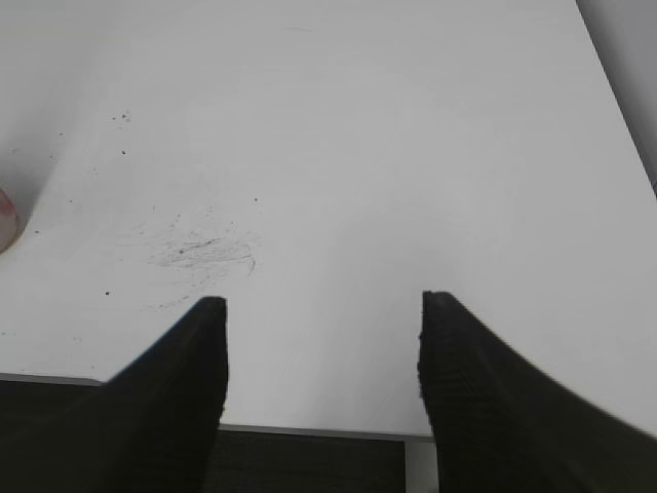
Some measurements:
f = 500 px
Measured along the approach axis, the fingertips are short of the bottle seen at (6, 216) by 10.7in.
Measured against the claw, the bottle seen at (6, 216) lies left.
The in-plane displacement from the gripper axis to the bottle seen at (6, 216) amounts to 9.6in left and 3.3in down.
